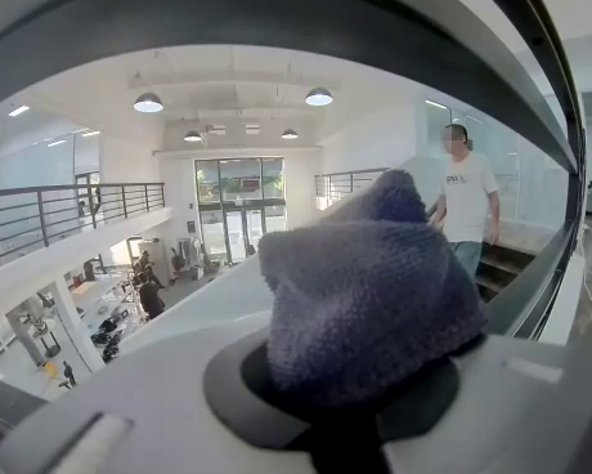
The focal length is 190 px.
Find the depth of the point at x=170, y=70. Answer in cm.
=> 244.9
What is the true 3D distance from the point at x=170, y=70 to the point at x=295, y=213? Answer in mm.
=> 4849
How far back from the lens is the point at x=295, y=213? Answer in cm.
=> 619.2
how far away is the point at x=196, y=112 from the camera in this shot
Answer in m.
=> 4.124
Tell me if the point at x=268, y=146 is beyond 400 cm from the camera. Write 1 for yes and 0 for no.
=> 1
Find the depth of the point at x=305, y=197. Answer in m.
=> 6.094
